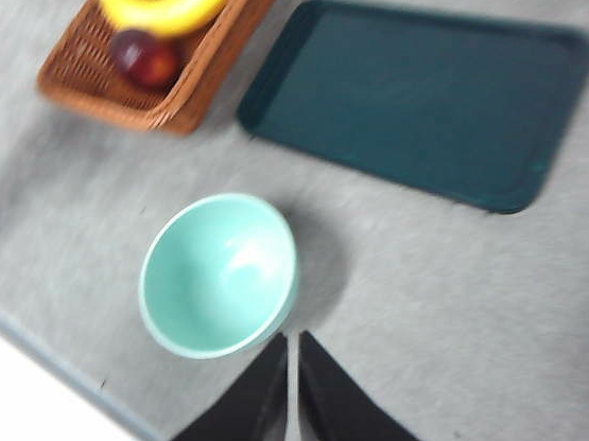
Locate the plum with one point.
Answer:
[144, 56]

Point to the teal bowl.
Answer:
(219,272)

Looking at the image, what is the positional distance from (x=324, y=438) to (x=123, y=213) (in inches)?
16.22

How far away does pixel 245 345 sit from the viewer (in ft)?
0.980

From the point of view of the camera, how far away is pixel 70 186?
0.494 m

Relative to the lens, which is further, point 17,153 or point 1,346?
point 17,153

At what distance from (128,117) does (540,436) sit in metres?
0.382

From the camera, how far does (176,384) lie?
0.368m

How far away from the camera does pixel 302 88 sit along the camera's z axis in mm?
440

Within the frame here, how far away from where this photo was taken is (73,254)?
0.455m

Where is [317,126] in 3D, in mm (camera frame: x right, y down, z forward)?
(20, -81, 417)

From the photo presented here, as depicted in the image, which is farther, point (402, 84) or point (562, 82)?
point (402, 84)

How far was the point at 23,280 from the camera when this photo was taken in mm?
463

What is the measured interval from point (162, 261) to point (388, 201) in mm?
176

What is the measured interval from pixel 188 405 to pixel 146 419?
0.119 feet

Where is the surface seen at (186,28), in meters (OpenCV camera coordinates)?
(-0.107, -0.190, 0.479)

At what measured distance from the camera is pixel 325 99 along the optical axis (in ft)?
1.399

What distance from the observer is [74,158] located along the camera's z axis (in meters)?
0.507

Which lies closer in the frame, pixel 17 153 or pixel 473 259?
pixel 473 259

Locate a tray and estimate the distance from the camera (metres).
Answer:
[419,96], 0.395 metres
